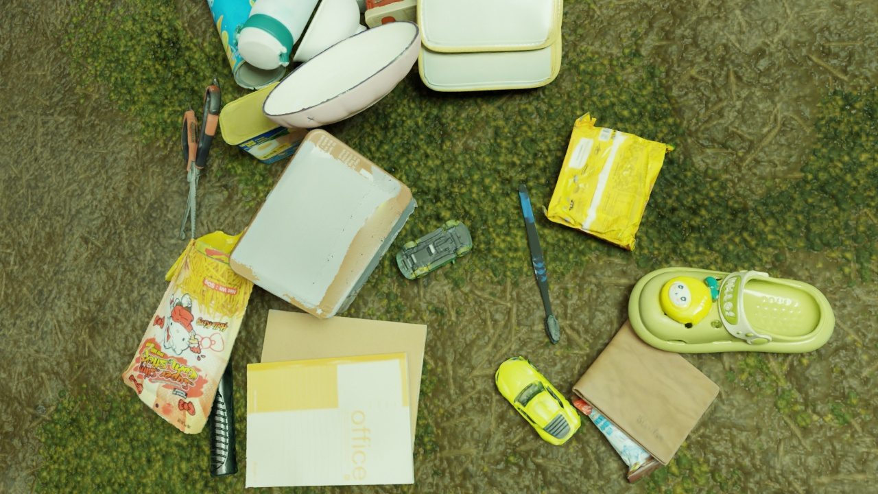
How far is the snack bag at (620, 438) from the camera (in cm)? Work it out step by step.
Edge pixels: (571, 397), (654, 470)
True size parallel to the image plane ≈ 11.3 cm
Size in pixels = sqrt((654 - 571)^2 + (470 - 397)^2) = 111 px
Focal length ≈ 630 px
Distance from the camera = focal length * true size / size in pixels = 630 * 11.3 / 111 = 64.1 cm
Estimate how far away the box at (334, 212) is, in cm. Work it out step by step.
Edge pixels: (366, 158), (276, 296)
True size parallel to the image plane ≈ 18.5 cm
Size in pixels = sqrt((366 - 276)^2 + (296 - 158)^2) = 165 px
Distance from the camera = focal length * true size / size in pixels = 630 * 18.5 / 165 = 70.6 cm
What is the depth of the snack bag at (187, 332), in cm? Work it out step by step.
Edge pixels: (225, 235), (159, 416)
True size parallel to the image plane ≈ 23.0 cm
Size in pixels = sqrt((225 - 159)^2 + (416 - 235)^2) = 193 px
Distance from the camera = focal length * true size / size in pixels = 630 * 23.0 / 193 = 75.1 cm
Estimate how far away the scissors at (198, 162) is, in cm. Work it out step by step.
Edge pixels: (206, 87), (180, 239)
True size parallel to the image plane ≈ 19.8 cm
Size in pixels = sqrt((206 - 180)^2 + (239 - 87)^2) = 154 px
Distance from the camera = focal length * true size / size in pixels = 630 * 19.8 / 154 = 81.0 cm
